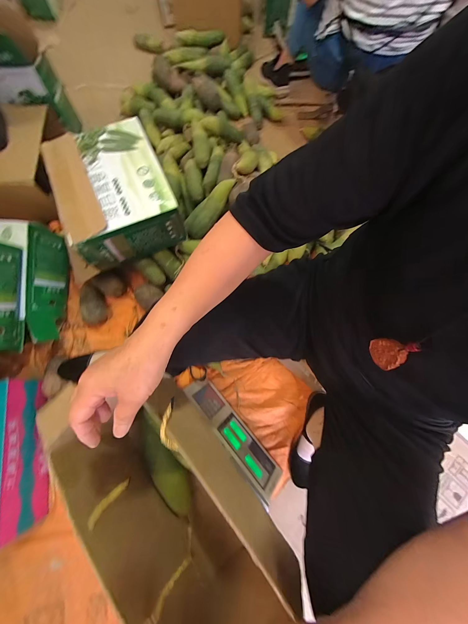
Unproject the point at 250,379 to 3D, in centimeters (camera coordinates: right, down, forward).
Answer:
(5.1, 20.4, 69.6)

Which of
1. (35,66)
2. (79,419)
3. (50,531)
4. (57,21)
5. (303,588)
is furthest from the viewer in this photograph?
(57,21)

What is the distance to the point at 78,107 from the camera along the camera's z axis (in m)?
1.101

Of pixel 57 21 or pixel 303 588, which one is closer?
pixel 303 588

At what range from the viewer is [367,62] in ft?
2.377

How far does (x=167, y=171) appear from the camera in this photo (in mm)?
790

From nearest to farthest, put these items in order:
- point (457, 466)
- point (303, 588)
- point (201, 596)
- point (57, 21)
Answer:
point (303, 588) → point (201, 596) → point (457, 466) → point (57, 21)

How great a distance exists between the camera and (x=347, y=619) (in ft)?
0.785

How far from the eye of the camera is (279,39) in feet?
4.198

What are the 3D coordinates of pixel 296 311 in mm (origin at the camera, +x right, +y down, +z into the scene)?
(103, -1, 379)

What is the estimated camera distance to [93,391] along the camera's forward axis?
216mm

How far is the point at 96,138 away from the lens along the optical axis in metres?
0.636

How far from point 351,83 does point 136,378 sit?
3.459 feet

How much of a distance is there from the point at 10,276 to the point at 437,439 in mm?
943

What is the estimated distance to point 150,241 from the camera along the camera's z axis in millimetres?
630

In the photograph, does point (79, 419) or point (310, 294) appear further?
point (310, 294)

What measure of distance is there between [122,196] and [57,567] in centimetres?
90.3

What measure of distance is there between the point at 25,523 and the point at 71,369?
333 mm

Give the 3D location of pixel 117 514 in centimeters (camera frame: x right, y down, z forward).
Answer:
(-18.3, 31.6, 35.9)

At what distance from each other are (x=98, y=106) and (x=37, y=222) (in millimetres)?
750

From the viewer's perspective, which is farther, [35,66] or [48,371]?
[35,66]

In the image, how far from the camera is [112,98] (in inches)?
43.72

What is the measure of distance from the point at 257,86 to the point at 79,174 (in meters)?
0.976
